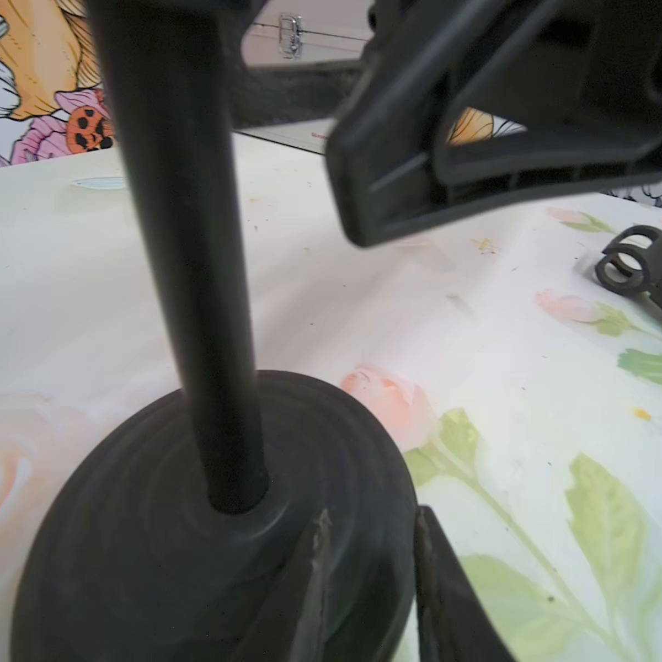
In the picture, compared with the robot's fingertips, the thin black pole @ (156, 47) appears higher.
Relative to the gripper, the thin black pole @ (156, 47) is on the left.
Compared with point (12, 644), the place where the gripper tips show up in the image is higher.
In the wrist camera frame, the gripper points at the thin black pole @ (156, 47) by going up.
